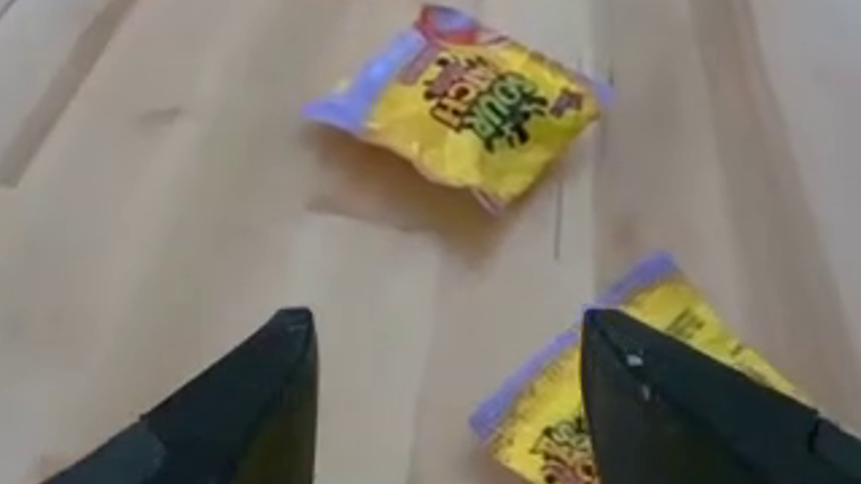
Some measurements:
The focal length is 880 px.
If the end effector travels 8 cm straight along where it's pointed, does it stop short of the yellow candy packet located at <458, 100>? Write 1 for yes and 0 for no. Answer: 1
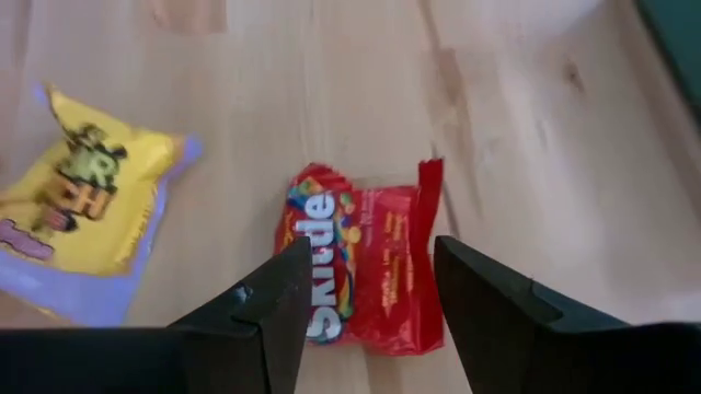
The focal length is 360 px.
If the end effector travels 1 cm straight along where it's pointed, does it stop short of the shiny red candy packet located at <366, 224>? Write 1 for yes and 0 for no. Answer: 1
